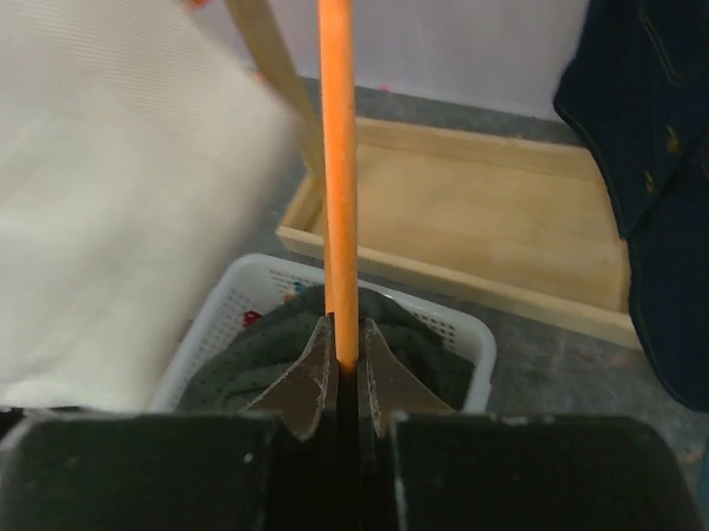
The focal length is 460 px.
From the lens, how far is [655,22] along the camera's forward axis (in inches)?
16.32

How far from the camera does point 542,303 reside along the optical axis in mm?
530

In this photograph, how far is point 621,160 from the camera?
52.9 cm

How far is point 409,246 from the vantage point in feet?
2.174

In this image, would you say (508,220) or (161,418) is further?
(508,220)

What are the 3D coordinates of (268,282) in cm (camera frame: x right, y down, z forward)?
(-11.5, 2.3, 61.8)

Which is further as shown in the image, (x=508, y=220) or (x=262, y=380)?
(x=508, y=220)

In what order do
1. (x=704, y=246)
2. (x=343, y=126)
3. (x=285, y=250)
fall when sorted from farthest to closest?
(x=285, y=250) → (x=704, y=246) → (x=343, y=126)

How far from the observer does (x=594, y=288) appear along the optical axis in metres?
0.566

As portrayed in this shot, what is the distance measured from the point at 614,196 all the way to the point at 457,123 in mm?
286

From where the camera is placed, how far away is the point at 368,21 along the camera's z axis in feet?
2.409

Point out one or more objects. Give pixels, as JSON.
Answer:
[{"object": "orange hanger", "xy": [338, 156]}]

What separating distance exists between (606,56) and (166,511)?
2.041 feet

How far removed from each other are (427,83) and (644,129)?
0.405m

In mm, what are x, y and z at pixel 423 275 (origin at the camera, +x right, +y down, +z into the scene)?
(89, 13, 590)

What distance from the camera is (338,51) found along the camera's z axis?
0.082 metres

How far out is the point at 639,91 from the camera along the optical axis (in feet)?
1.519

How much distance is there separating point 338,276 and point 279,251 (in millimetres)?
633
